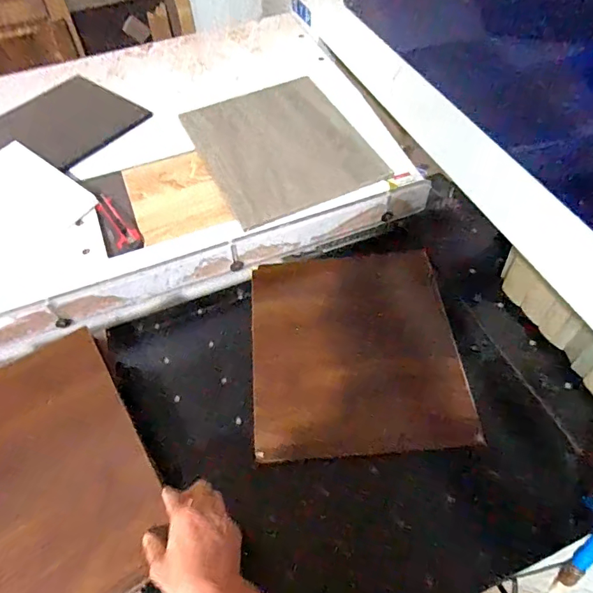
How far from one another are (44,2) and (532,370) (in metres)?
2.080

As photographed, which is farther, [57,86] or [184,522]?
[57,86]

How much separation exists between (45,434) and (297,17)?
1.102 m

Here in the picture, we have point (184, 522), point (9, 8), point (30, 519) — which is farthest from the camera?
point (9, 8)

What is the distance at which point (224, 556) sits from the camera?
488 millimetres

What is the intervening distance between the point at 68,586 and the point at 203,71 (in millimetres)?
1012

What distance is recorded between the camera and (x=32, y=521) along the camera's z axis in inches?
22.51

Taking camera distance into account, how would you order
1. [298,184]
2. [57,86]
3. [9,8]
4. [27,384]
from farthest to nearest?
[9,8] → [57,86] → [298,184] → [27,384]

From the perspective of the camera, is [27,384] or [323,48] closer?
[27,384]

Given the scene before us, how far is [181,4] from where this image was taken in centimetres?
187.8

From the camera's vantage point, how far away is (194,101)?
0.991 m

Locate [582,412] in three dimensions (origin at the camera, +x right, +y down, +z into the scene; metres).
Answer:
(0.431, 0.174, 0.701)

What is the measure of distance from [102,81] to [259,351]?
2.383 feet

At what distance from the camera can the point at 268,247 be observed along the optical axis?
2.677 ft

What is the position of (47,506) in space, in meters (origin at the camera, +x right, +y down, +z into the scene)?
(-0.310, 0.262, 0.580)

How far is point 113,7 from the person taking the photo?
185.9cm

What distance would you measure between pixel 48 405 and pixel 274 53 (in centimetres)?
90.4

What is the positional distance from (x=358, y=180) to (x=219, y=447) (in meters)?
0.518

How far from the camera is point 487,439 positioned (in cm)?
69.5

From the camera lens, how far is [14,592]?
0.526m

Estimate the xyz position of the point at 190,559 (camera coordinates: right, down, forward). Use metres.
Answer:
(-0.106, 0.263, 0.466)

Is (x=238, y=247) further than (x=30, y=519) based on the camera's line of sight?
Yes

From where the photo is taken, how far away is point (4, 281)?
0.731m
